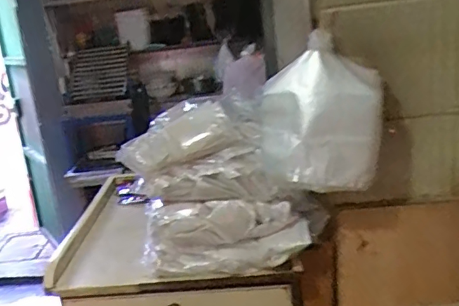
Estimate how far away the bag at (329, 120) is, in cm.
83.5
